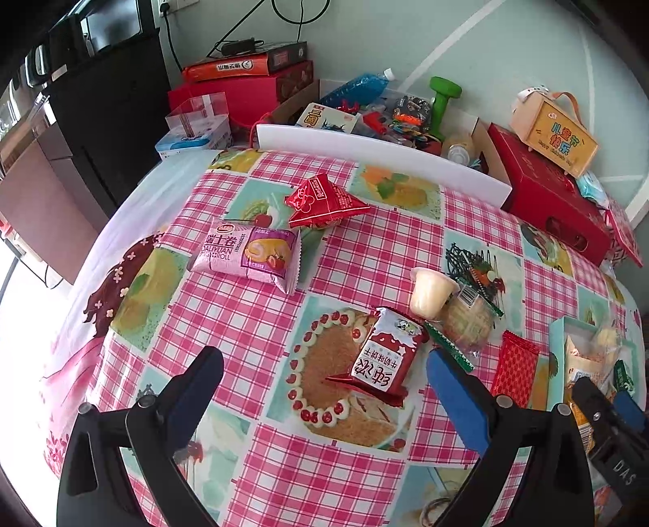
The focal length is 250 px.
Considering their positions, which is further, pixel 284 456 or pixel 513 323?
pixel 513 323

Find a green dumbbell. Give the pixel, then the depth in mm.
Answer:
(444,101), 407 mm

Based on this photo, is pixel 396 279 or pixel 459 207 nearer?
pixel 396 279

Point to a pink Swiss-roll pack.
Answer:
(248, 253)

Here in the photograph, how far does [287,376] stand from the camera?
19.5cm

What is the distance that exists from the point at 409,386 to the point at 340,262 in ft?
0.447

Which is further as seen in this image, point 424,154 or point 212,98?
point 212,98

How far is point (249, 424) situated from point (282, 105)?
1.632 ft

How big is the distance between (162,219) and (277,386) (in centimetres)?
25.9

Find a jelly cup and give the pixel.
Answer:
(430,292)

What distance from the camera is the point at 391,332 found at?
0.627 feet

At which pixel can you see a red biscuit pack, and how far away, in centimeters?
[383, 359], 18.1 centimeters

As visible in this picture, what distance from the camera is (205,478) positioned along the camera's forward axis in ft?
0.475

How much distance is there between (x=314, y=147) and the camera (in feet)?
1.116

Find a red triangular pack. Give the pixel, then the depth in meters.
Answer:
(323, 201), 0.222 meters

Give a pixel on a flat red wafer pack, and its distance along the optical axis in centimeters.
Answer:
[515,367], 18.5 centimeters

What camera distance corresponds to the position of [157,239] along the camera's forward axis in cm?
26.0

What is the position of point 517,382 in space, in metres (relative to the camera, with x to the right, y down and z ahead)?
(0.193, 0.104, 0.177)

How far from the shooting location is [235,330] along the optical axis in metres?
0.213

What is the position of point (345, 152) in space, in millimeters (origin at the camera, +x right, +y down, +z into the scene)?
(33, -186, 333)

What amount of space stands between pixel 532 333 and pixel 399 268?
18.8 centimetres

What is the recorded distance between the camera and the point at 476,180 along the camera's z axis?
0.973 feet

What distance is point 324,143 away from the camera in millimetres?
332
